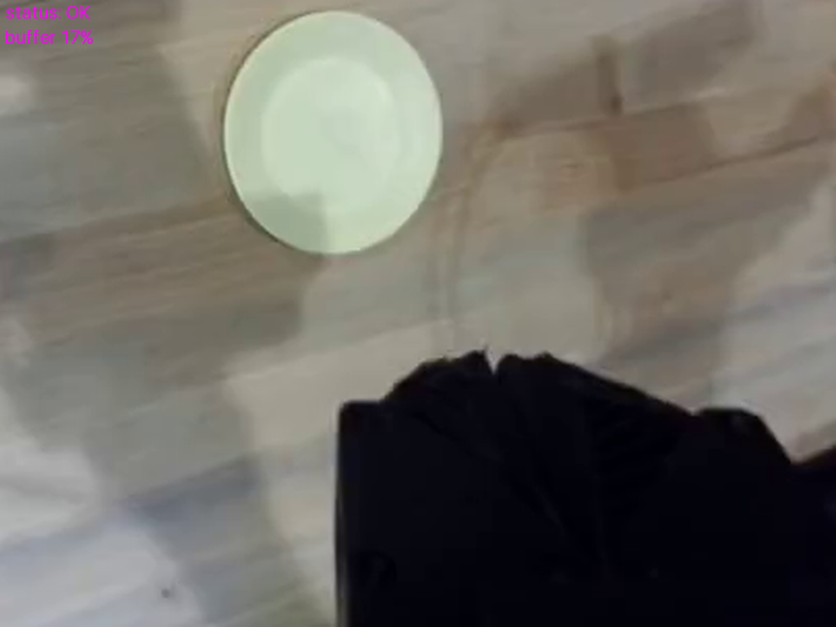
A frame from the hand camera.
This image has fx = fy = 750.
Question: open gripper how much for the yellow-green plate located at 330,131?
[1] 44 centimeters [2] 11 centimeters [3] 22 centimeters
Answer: [2]

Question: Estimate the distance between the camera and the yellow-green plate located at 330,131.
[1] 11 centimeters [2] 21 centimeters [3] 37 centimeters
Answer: [3]

